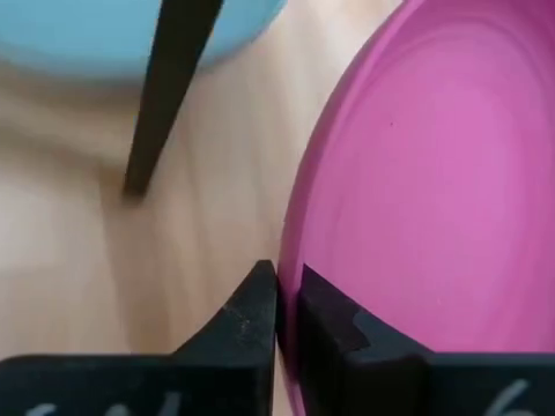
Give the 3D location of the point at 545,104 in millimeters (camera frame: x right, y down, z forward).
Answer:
(117, -45, 172)

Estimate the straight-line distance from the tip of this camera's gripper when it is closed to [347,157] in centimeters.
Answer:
4.1

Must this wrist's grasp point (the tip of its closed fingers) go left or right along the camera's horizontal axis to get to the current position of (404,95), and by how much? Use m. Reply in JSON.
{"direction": "right", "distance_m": 0.040}

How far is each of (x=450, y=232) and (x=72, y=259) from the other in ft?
0.56

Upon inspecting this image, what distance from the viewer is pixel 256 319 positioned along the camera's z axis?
0.229 ft

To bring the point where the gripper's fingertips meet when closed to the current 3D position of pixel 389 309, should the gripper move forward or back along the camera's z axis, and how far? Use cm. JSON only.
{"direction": "forward", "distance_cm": 3.4}

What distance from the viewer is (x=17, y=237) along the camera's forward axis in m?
0.17

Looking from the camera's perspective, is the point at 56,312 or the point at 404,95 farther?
the point at 56,312

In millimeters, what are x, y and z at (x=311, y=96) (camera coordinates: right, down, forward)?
(23, -78, 265)

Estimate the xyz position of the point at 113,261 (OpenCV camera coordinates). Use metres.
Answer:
(-0.082, 0.027, 0.182)

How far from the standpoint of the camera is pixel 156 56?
0.272 ft

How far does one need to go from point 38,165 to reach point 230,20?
118 mm

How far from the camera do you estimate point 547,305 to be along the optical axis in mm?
189

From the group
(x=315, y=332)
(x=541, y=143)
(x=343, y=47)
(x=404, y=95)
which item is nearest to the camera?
(x=315, y=332)

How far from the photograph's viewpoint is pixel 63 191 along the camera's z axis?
179 mm

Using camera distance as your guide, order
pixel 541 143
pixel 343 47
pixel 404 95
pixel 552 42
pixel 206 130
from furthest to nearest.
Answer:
pixel 343 47, pixel 206 130, pixel 541 143, pixel 552 42, pixel 404 95

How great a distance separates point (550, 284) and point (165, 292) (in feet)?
0.62

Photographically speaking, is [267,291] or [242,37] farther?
[242,37]

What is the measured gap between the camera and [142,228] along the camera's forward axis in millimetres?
192

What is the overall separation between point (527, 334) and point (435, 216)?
0.09 m

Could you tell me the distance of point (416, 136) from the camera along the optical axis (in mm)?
138

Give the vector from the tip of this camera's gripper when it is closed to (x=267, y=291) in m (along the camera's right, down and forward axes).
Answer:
(-0.005, -0.001, -0.027)

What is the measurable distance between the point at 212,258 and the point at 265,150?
76 millimetres

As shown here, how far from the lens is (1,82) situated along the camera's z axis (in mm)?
155

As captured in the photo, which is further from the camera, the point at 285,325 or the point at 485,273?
the point at 485,273

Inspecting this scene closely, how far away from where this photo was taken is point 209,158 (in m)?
0.22

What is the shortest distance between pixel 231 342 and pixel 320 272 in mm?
63
